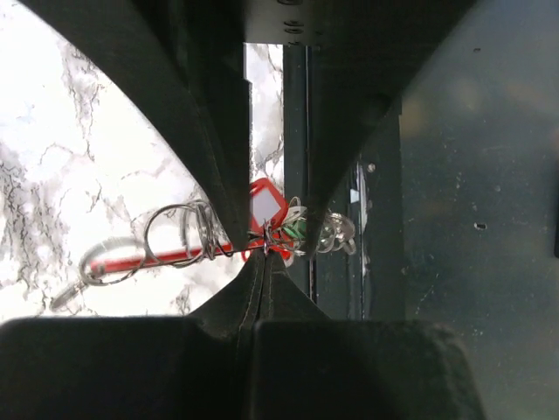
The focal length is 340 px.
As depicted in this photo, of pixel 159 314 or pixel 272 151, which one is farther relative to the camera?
pixel 272 151

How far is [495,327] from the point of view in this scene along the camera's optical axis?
49.1 centimetres

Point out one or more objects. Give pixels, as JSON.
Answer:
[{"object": "keyring", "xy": [166, 255]}, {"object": "white window", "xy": [266, 206]}]

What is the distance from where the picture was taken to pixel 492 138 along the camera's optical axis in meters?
0.497

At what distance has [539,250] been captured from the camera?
525 millimetres

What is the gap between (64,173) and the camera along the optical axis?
31.7 cm

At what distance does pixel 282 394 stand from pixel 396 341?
12 mm

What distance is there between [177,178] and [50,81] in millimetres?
144

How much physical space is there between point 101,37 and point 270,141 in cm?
33.0

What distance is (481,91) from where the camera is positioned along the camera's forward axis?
1.615ft

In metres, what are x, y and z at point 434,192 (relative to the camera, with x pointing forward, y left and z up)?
(0.459, -0.206, 0.030)

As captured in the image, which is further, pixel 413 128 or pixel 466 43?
pixel 466 43

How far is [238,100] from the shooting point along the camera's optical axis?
0.107 m

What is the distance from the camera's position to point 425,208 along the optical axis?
0.453 meters

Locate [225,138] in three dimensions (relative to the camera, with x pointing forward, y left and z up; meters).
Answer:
(0.094, 0.015, 0.021)

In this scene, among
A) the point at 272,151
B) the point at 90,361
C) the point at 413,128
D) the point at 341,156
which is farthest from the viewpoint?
the point at 413,128

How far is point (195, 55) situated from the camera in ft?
0.226
